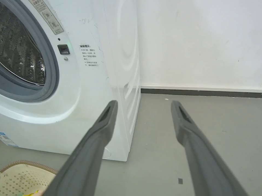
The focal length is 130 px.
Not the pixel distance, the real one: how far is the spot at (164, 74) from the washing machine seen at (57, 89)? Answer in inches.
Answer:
24.3 inches
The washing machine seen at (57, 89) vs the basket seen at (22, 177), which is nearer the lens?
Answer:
The washing machine
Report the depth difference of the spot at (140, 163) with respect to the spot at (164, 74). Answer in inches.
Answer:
-10.4 inches
